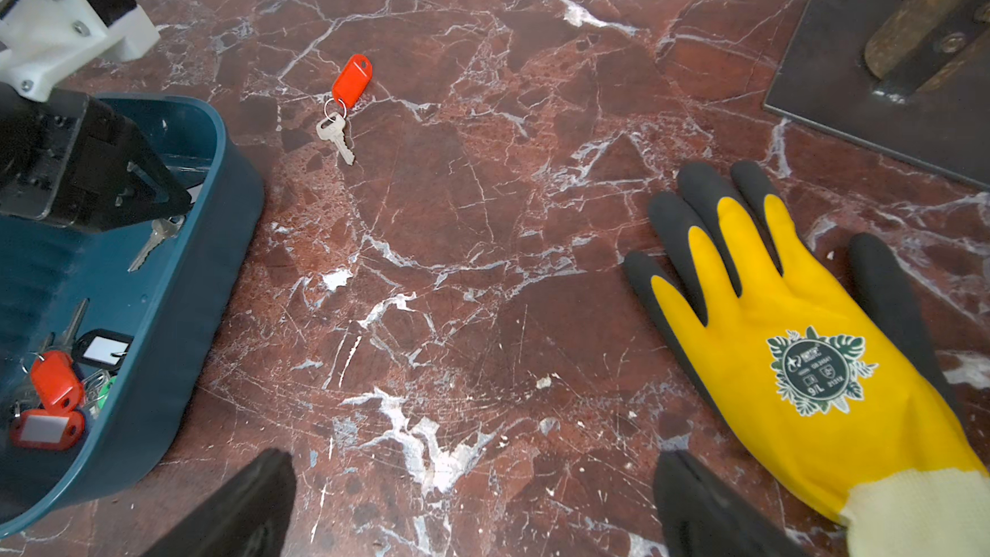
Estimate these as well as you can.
1. Depth from the camera, the red tag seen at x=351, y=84 as reference: is the yellow glove closer or farther?
a. closer
b. farther
a
2. Gripper stays still; the yellow glove moves. Left or right in the image to align?
a. right
b. left
b
3. Against the yellow glove, is the red tag down or up in the picture?
a. up
b. down
a
4. In camera-relative terms, what left/right, up/down and forward/back movement carries the red tag seen at x=351, y=84 to the position of the dark base plate seen at x=914, y=126?
a. 16 inches left, 2 inches down and 3 inches back
b. 16 inches left, 2 inches up and 3 inches back
c. 16 inches right, 2 inches up and 3 inches back
d. 16 inches right, 2 inches down and 3 inches back
d
